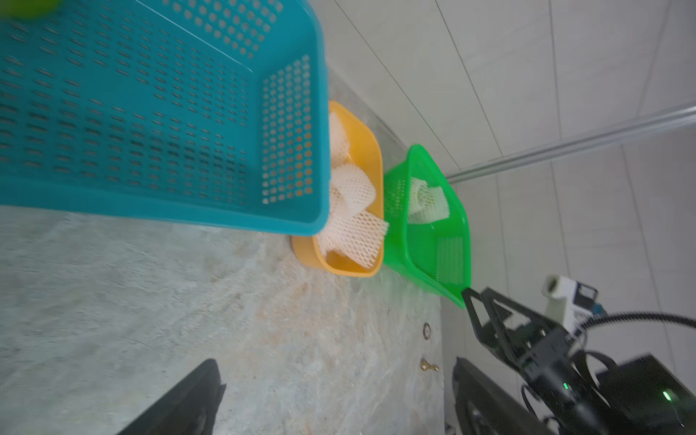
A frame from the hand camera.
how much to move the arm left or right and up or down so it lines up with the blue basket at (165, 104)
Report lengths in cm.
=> Roughly 17.7 cm left and 8.2 cm up.
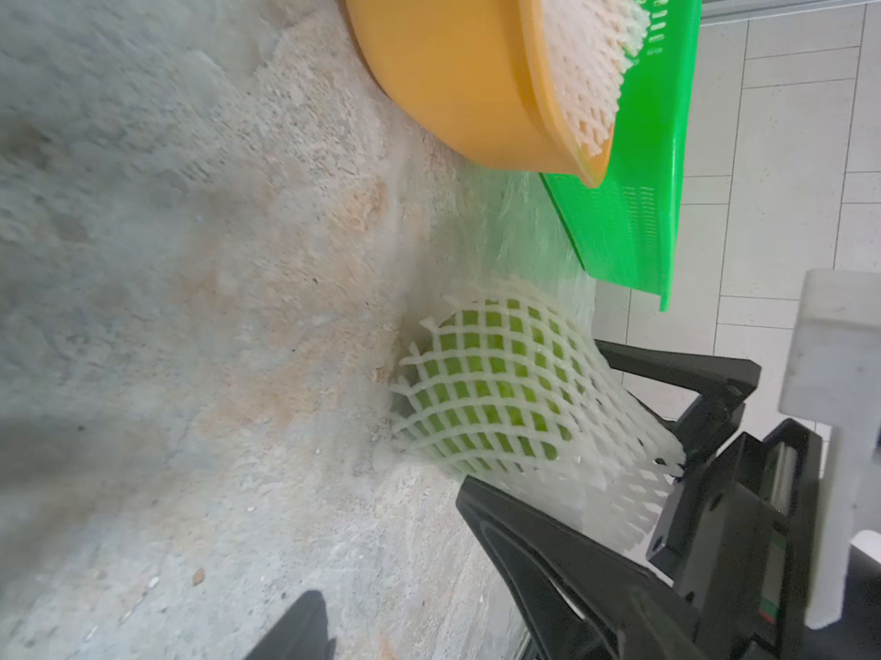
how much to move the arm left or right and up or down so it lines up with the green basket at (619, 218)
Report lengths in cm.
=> Roughly 10.9 cm right and 0.4 cm up.
